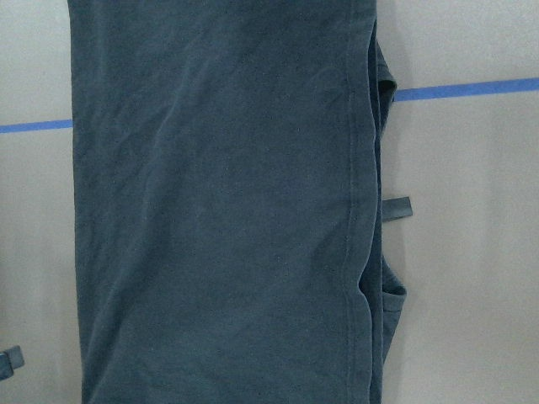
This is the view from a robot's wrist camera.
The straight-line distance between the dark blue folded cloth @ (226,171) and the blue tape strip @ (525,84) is 26.1 cm.
